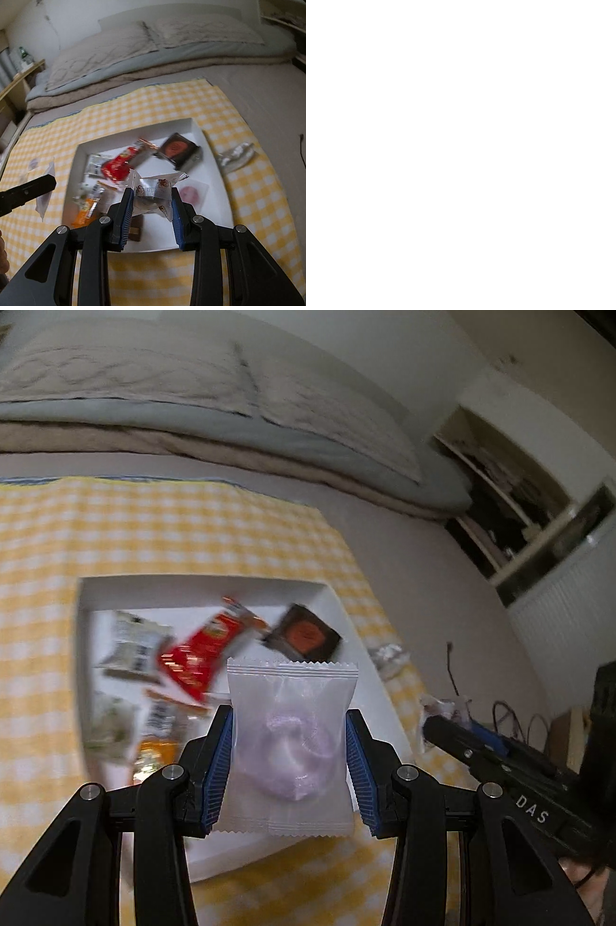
**Okay, point (288, 401) versus the frosted pink-sweet packet at (291, 736): which one's closer to the camera?**
the frosted pink-sweet packet at (291, 736)

**How far into the scene is point (277, 484), counting from the camera?**
22.4 inches

**Distance between point (301, 481) and the frosted pink-sweet packet at (291, 736) please**
24.8 inches

